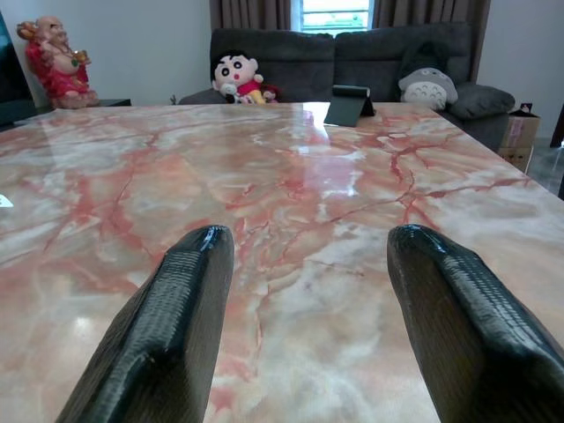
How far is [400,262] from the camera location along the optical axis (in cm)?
9.7

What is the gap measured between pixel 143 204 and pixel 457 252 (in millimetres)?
373

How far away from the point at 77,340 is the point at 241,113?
66.5 centimetres

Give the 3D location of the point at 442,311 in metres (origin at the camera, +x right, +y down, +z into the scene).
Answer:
(0.031, 0.020, 0.070)

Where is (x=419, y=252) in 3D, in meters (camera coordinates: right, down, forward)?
(0.032, 0.010, 0.085)

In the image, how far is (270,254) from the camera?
29.9 centimetres

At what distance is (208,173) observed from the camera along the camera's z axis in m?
0.477

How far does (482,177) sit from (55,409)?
462mm

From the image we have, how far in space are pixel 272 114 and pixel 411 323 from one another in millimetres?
753

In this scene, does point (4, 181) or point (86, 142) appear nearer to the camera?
point (4, 181)

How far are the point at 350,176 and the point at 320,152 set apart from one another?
10.6 cm

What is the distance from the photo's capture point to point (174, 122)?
756 mm

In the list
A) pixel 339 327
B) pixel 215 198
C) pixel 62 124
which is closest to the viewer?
pixel 339 327

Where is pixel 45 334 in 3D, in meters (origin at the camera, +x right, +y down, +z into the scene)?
(-0.153, 0.080, 0.226)

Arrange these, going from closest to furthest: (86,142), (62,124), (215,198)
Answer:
(215,198)
(86,142)
(62,124)

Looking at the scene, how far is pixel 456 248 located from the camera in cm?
8.0

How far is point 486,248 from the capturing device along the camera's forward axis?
0.981 feet

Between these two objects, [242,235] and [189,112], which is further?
[189,112]

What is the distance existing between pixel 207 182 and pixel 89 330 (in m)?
0.245

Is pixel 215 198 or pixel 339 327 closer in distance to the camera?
pixel 339 327

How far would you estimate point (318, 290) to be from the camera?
0.841 ft

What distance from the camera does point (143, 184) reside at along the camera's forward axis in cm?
44.6

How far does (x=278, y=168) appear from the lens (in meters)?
0.481
